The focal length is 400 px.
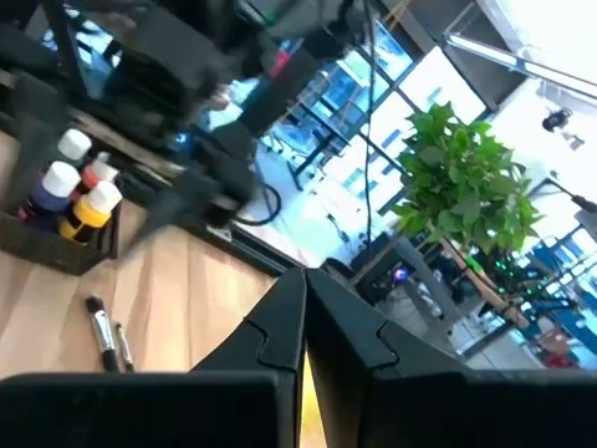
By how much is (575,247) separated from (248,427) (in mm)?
4904

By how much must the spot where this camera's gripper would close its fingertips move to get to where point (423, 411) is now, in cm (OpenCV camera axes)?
(1.0, 0.4, -6.3)

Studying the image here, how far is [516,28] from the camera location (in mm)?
4224

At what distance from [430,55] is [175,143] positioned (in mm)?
5305

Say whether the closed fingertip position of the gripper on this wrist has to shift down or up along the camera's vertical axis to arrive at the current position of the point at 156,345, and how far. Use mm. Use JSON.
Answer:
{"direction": "down", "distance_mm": 113}

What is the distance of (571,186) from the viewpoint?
4535 mm

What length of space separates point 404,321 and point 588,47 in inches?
111.70

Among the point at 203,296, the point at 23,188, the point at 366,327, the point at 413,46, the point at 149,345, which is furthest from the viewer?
the point at 413,46

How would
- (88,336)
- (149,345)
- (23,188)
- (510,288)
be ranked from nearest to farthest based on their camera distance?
(23,188)
(88,336)
(149,345)
(510,288)

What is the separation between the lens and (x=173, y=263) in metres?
0.56

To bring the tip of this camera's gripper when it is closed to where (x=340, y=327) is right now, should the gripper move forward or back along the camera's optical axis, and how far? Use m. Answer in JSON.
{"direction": "back", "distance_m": 0.033}

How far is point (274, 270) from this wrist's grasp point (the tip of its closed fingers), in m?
0.63

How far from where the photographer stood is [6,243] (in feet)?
1.19

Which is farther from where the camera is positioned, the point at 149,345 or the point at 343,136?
the point at 343,136

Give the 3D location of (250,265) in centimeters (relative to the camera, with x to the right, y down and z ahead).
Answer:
(-8.6, 7.4, 71.5)

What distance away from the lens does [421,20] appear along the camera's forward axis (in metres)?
4.67

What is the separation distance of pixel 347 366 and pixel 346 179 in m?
5.11

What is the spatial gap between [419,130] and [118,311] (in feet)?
1.47

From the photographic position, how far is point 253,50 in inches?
12.96

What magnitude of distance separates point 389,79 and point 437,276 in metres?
2.58

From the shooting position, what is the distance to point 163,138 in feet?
0.88

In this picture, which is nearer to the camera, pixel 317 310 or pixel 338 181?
pixel 317 310

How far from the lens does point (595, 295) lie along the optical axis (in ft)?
13.60

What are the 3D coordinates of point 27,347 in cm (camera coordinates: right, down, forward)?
(-22.7, 10.4, 32.4)

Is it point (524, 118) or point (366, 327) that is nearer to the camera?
point (366, 327)

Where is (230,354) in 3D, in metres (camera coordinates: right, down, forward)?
(-0.011, 0.020, 0.063)

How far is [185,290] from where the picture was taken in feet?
1.75
